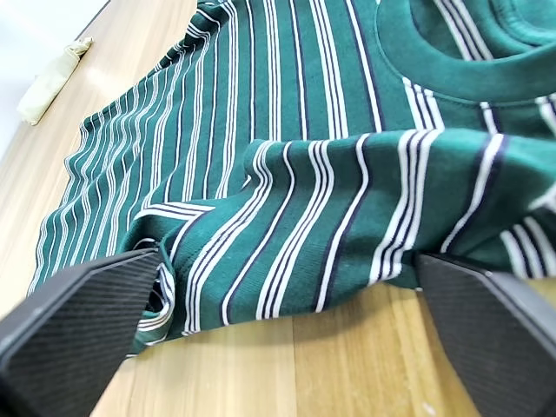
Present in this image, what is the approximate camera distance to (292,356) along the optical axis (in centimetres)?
10.8

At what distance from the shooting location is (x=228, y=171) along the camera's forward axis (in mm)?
162

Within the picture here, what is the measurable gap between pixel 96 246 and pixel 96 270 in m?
0.18

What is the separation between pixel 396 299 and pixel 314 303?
0.03 m

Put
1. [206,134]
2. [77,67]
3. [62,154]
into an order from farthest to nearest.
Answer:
[77,67], [62,154], [206,134]

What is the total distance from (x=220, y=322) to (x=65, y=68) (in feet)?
2.32

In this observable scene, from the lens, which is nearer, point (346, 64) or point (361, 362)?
point (361, 362)

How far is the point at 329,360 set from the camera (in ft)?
0.33

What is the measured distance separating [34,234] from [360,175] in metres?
0.40

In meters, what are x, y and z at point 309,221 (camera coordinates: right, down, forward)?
(0.012, -0.002, 0.109)

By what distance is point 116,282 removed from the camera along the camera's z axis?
0.235 feet

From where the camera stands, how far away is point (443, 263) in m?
0.07

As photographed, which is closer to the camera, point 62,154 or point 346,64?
point 346,64

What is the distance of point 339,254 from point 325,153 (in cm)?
4.1

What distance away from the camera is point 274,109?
15.8 cm

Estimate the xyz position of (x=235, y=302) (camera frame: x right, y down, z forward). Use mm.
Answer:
(-19, 32, 110)

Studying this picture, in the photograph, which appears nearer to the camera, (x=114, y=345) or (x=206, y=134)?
(x=114, y=345)

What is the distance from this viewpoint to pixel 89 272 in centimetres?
6.3

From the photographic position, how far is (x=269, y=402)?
10.7 cm

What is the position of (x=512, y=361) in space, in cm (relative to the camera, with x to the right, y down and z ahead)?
(4.7, 2.7, 5.3)

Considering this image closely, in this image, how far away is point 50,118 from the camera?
0.49 m

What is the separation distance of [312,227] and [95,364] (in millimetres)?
79

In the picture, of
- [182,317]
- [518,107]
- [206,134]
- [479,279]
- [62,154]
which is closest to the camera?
[479,279]
